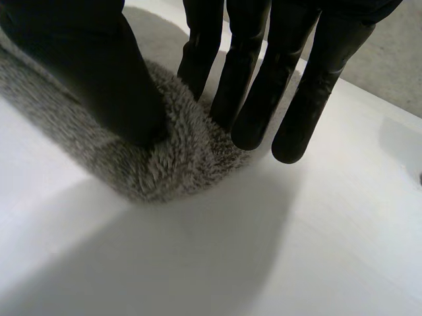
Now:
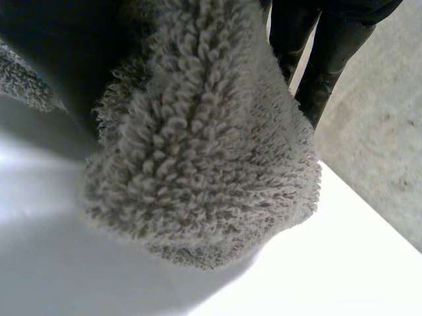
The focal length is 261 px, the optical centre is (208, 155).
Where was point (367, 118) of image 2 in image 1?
out of view
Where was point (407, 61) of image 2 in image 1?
out of view
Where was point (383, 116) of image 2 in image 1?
out of view
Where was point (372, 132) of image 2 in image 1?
out of view
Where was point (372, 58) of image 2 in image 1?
out of view
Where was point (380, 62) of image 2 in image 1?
out of view
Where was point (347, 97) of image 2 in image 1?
out of view
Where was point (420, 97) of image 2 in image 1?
out of view
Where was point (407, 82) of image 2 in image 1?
out of view
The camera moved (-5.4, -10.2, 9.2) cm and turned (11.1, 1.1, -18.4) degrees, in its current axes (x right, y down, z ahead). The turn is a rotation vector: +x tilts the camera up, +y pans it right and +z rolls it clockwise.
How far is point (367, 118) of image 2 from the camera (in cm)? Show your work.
In image 1: out of view, so can't triangulate
Estimated depth: about 53.5 cm
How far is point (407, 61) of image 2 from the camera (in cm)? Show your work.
In image 1: out of view, so can't triangulate
Estimated depth: about 49.6 cm
